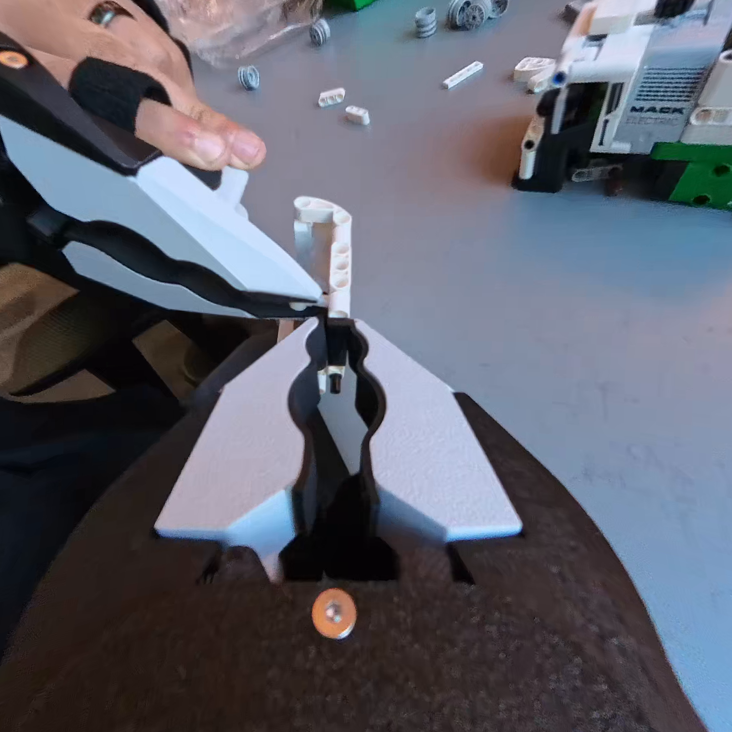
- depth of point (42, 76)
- Somewhere near 9.0 cm.
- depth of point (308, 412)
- I'd estimate 10.6 cm.
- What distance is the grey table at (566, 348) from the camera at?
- I'd estimate 17.2 cm.
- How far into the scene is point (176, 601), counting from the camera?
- Maybe 4.9 cm.
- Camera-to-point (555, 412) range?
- Close to 16.1 cm.
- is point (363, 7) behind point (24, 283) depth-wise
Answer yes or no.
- No.
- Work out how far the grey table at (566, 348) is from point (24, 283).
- That's roughly 229.0 cm.
